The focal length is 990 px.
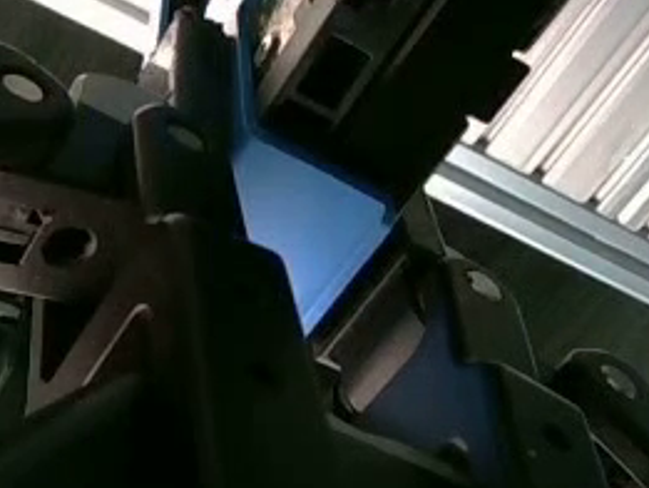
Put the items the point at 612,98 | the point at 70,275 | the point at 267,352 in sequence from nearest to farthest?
the point at 267,352 → the point at 70,275 → the point at 612,98

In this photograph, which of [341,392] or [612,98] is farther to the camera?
[612,98]

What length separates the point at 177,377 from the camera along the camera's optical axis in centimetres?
8.2

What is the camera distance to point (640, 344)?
171.9 centimetres

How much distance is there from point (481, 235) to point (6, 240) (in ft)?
4.918

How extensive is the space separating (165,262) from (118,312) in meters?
0.010

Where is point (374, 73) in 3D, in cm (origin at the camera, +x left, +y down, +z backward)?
(-0.6, -2.1, -12.3)

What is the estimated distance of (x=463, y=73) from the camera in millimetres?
123

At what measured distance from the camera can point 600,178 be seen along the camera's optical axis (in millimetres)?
572

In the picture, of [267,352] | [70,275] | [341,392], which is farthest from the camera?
[341,392]

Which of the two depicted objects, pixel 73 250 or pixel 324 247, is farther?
pixel 324 247

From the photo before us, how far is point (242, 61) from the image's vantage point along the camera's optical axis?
141 millimetres

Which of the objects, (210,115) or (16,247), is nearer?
(16,247)

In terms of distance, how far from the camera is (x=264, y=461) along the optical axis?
7.6 cm

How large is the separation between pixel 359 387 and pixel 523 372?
2.3cm

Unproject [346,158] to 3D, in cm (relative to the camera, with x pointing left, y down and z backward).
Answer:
(-0.3, -1.1, -12.9)

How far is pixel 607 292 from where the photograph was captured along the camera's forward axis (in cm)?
165.5

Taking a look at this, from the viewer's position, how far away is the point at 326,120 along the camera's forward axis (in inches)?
4.99

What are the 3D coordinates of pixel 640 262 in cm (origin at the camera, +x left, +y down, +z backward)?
(-18.6, 1.0, -61.0)

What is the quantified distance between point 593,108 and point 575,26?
1.97 inches

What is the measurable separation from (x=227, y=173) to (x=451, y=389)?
0.114ft

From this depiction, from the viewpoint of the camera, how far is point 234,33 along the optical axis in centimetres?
15.1

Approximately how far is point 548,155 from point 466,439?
0.475 meters
